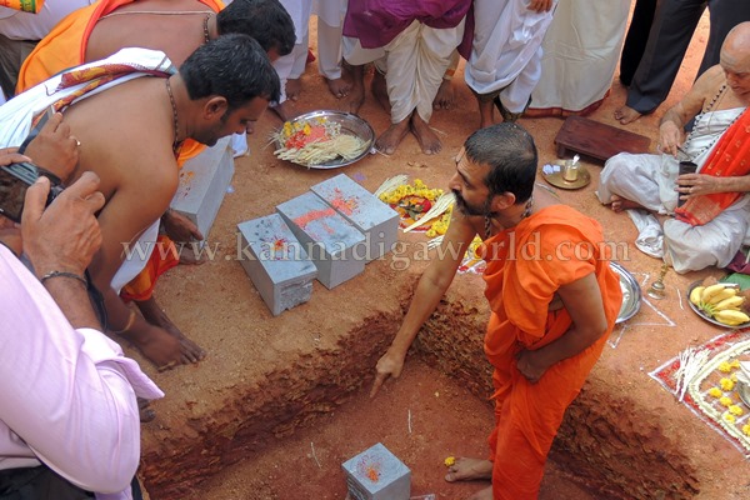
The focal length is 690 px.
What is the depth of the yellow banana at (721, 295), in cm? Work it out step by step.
Edge pixels: (702, 301), (734, 288)
True size ≈ 23.0 cm
Size in pixels = sqrt((734 - 702)^2 + (301 - 288)^2) = 35 px
Depth = focal length * true size / size in pixels = 690 * 23.0 / 35 = 453.4 cm
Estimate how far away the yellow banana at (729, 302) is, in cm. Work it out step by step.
Edge pixels: (716, 303), (744, 303)
True size ≈ 17.9 cm
Size in pixels = 744 - 716 = 28 px
Depth = focal length * true size / size in pixels = 690 * 17.9 / 28 = 441.1 cm
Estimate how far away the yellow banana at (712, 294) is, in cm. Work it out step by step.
Edge pixels: (700, 296), (728, 291)
True size ≈ 18.9 cm
Size in pixels = sqrt((728 - 700)^2 + (296 - 291)^2) = 28 px
Depth = focal length * true size / size in pixels = 690 * 18.9 / 28 = 465.7 cm
